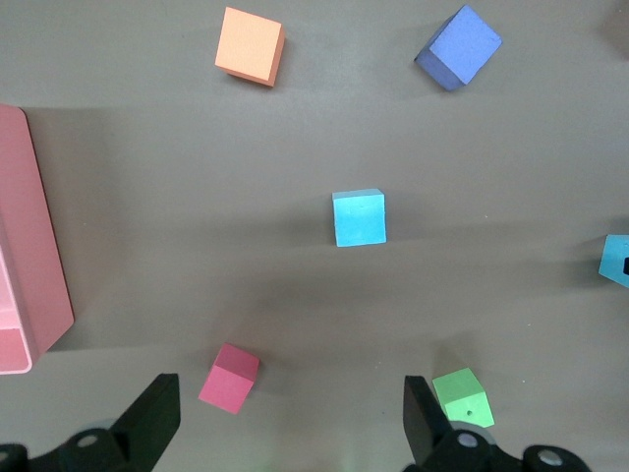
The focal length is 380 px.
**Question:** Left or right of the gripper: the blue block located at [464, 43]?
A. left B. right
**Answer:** B. right

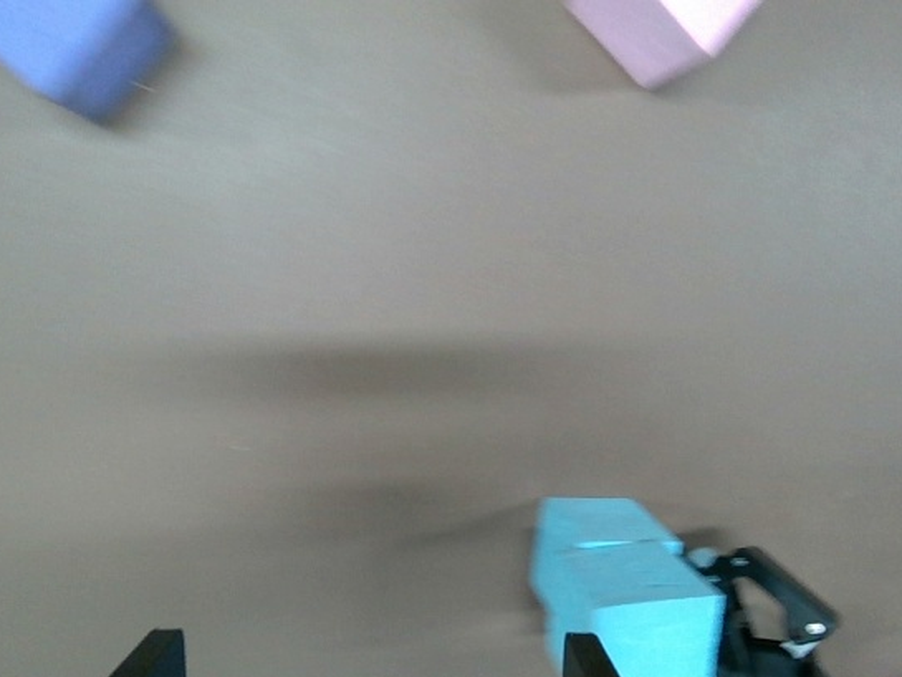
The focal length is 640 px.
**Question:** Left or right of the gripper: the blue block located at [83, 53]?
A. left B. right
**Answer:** A. left

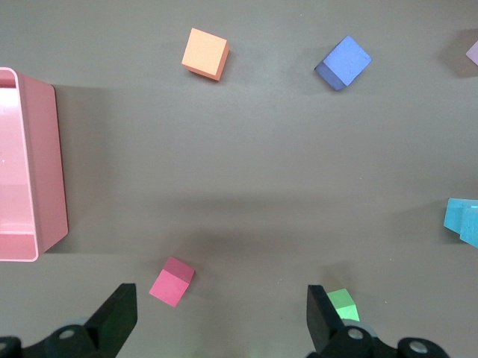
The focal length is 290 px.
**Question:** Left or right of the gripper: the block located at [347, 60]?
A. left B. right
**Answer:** B. right

